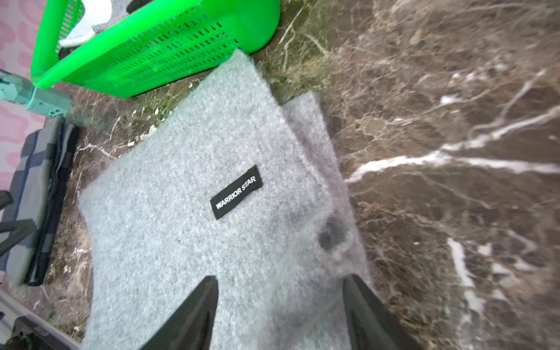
My camera shows the green basket seen at (176, 38); should I move up or down in this frame to point straight at it?

Nudge it up.

Should the TCP slide left or right to align with the green basket seen at (176, 38)?

From what I can see, left.

Along the approach axis only, how far from the fingertips to the grey cloth seen at (281, 250)?

It's 1.3 in.

